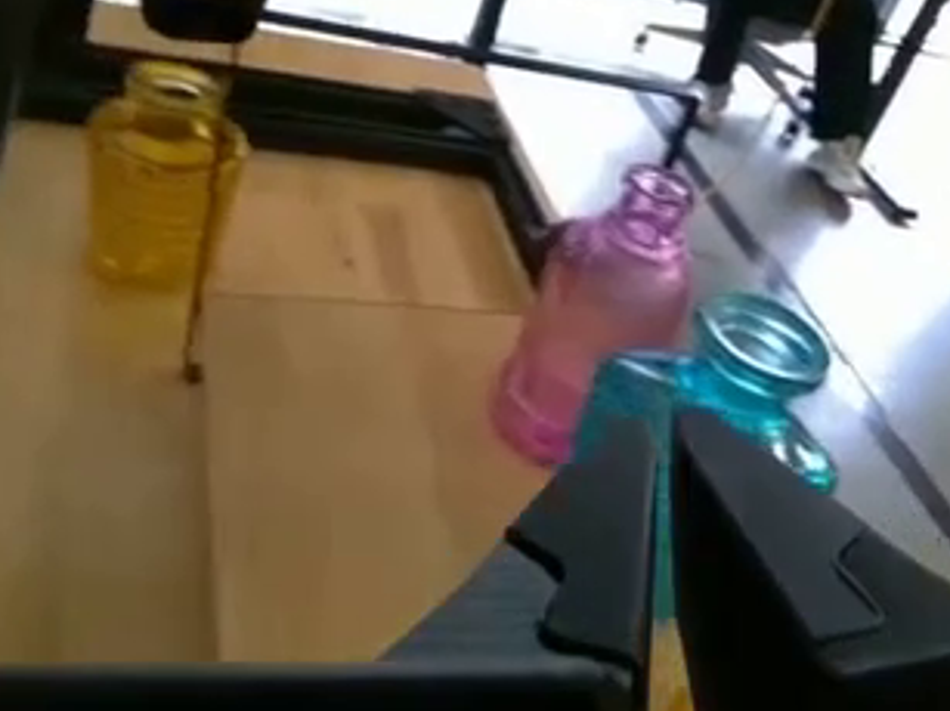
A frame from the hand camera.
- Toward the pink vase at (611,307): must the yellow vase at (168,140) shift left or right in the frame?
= right
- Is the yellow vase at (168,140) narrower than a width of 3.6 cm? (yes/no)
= no
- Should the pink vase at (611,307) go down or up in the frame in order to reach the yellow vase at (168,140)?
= up
